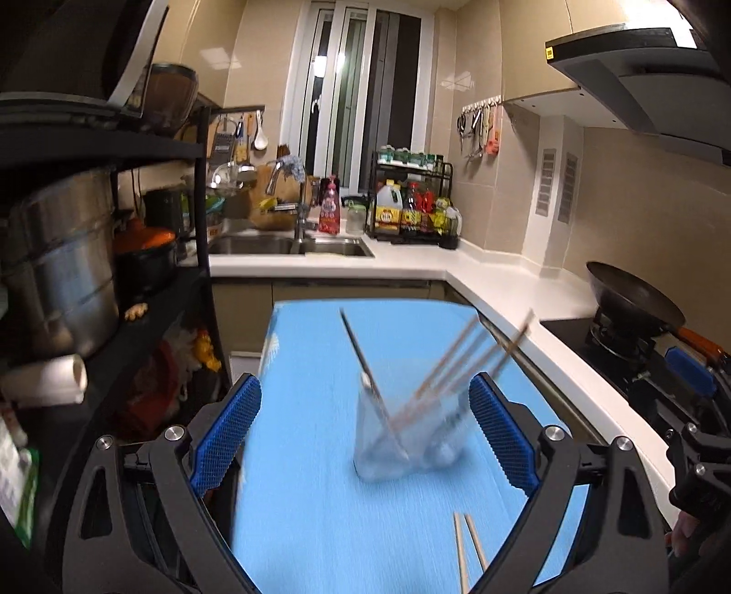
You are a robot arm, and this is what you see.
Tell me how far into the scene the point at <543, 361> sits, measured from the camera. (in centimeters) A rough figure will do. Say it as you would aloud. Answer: fifty centimetres
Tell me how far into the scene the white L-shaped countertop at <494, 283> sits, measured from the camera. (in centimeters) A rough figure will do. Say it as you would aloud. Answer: eighty-eight centimetres
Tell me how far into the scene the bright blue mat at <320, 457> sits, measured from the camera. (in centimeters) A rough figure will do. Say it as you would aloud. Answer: thirty-three centimetres
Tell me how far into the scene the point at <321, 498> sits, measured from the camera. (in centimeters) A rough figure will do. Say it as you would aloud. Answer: twenty-seven centimetres
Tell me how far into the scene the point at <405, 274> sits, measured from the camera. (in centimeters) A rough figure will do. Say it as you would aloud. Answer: ninety-four centimetres
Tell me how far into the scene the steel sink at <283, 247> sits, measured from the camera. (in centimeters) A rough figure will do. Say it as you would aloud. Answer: one hundred twenty-two centimetres
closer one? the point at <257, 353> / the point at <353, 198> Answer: the point at <257, 353>
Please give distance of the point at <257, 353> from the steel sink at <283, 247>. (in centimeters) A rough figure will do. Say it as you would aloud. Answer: fifty centimetres
